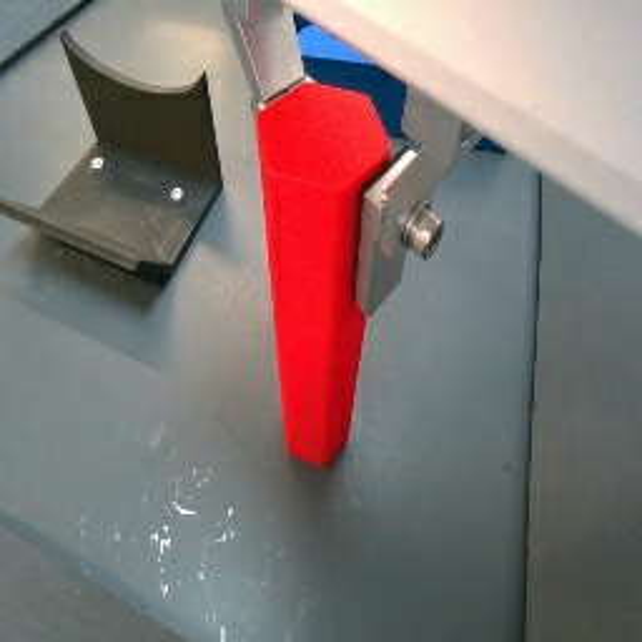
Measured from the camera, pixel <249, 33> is 5 in away.
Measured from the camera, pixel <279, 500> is 8 in away.
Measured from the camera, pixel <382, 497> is 9 in away.
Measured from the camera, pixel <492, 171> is 13 in away.
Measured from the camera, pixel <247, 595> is 8 in away.
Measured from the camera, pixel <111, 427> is 9 in away.
